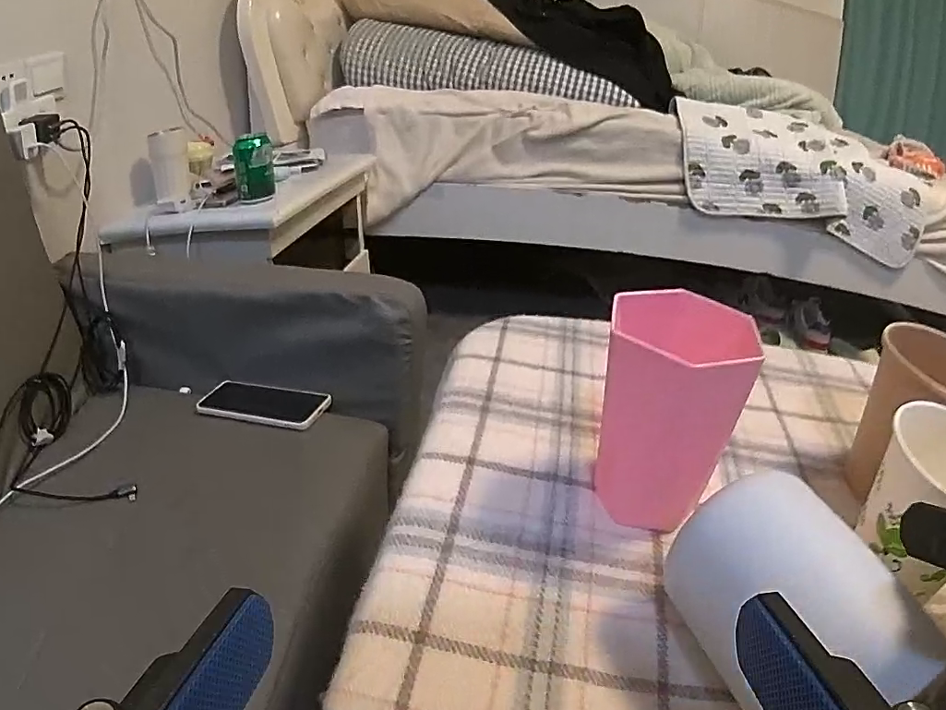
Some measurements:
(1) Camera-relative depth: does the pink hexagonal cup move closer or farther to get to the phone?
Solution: farther
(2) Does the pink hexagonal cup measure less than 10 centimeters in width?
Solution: Yes
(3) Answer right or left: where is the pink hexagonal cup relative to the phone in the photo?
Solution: right
